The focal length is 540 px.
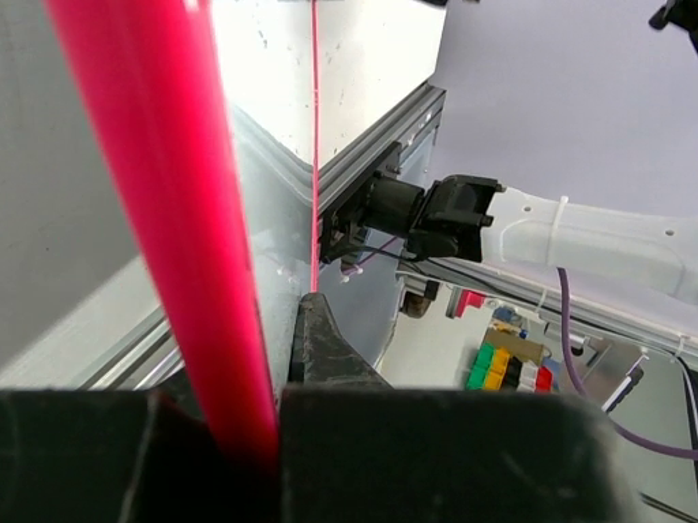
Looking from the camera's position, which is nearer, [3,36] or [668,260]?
[3,36]

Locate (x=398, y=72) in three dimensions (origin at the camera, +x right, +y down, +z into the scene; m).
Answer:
(0.056, -0.212, 0.599)

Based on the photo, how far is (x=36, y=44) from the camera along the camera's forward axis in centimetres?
18.6

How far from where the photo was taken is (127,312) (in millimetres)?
295

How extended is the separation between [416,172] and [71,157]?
65.9cm

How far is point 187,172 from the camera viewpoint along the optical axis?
4.1 centimetres

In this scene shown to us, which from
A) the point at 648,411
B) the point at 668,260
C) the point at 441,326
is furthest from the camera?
the point at 441,326

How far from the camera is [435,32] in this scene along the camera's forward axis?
0.683 metres

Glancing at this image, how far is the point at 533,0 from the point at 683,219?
36.7 cm

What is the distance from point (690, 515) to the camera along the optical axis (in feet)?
9.517

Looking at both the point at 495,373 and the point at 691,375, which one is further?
the point at 495,373

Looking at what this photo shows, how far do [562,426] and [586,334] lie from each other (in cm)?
93.4

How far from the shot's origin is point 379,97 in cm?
56.7

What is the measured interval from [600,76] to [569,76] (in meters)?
0.038

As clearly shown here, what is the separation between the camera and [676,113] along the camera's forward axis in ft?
2.329

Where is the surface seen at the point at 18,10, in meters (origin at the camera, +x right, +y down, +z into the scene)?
(-0.116, -0.088, 0.176)

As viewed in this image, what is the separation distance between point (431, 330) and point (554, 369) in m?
0.706

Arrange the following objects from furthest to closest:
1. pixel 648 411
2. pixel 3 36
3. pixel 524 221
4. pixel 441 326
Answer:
pixel 441 326
pixel 648 411
pixel 524 221
pixel 3 36

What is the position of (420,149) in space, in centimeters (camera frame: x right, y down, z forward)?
(10.6, -16.8, 80.0)

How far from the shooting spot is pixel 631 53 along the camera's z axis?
690 millimetres

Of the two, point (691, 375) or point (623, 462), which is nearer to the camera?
point (623, 462)

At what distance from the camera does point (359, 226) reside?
0.611m

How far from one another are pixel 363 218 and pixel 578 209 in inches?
8.71
